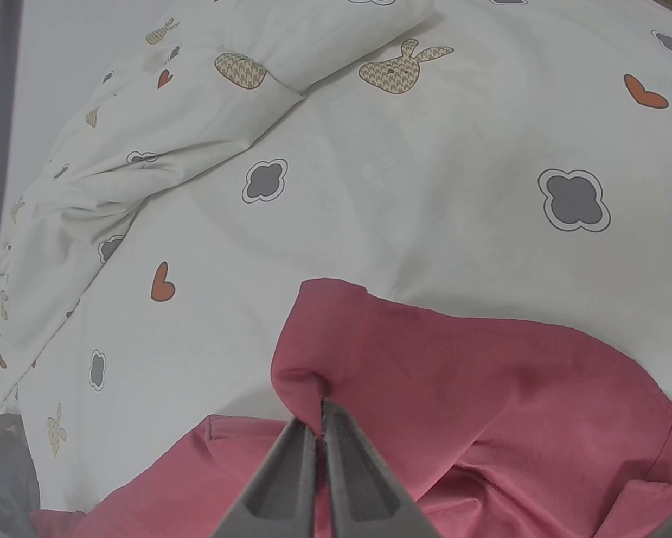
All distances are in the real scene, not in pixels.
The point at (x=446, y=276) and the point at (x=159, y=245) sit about 27.0 cm from each other.
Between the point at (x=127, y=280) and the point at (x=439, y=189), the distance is 32.2 cm.
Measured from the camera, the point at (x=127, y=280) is 26.8 cm away.
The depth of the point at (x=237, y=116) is 22.0 cm.
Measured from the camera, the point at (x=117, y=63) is 44.4 cm away.
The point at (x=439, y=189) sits 17.1 cm from the camera.
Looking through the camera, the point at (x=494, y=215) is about 15.4 cm away.
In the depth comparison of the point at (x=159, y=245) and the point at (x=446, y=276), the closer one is the point at (x=446, y=276).
